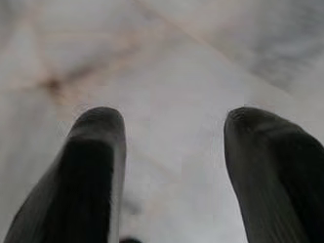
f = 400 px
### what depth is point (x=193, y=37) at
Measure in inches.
Around 29.0 in

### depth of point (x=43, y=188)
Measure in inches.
Around 2.6 in

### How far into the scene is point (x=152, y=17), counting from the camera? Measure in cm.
Around 74.4 cm

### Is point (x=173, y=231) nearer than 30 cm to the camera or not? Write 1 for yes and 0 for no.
0

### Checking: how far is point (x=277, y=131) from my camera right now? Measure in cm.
Around 8.0 cm

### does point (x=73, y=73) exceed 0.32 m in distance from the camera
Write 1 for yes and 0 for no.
1

